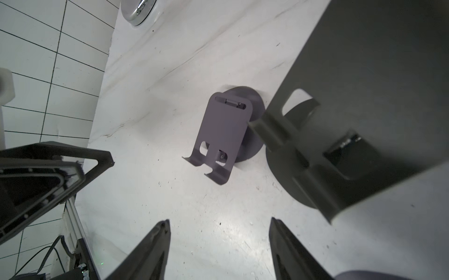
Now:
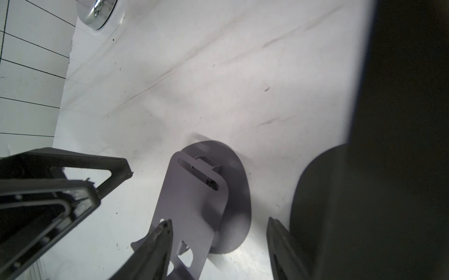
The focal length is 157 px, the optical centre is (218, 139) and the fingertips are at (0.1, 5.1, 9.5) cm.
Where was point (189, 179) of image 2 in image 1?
[224, 108]
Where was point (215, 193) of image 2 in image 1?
[243, 111]
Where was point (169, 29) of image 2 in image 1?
[202, 17]
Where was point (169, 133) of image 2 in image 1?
[204, 90]
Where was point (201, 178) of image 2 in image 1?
[232, 105]
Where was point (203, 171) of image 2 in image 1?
[234, 100]
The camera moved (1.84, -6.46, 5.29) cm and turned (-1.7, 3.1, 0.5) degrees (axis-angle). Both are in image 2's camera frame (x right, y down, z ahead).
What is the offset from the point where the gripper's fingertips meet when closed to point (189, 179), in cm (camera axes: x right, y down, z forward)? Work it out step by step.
Same point in image 1: (224, 108)
Lens distortion: small
Corrected for the turn = (224, 108) rotated by (1.7, -3.1, -0.5) degrees = (215, 103)
Parallax in y = 103 - 179 = -76 px
Pixels from centre = 103 - 139 = -36 px
Depth = (focal length × move down - pixels from centre × move ahead) / parallax = (157 × (-6.46) - (-36) × 5.29) / (-76) = (-1014.22 - (-190.44)) / (-76) = -823.78 / (-76) = 10.8 cm
Right of the camera ≈ -2.0 cm
Down from the camera ≈ 2.5 cm
From the fingertips = (right, down, depth) - fingertips = (-2.0, 2.5, 10.8) - (0.1, 5.1, 9.5) = (-2.1, -2.6, 1.3) cm
Is that point where the fingertips would close? no
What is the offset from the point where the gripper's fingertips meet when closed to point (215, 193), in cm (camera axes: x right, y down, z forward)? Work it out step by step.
Same point in image 1: (243, 111)
Lens distortion: small, but non-square pixels can throw off triangulation
Depth by eye ≈ 10.4 cm
Right of the camera ≈ -0.2 cm
Down from the camera ≈ 3.3 cm
From the fingertips = (right, down, depth) - fingertips = (-0.2, 3.3, 10.4) - (0.1, 5.1, 9.5) = (-0.3, -1.8, 0.9) cm
Is that point where the fingertips would close? no
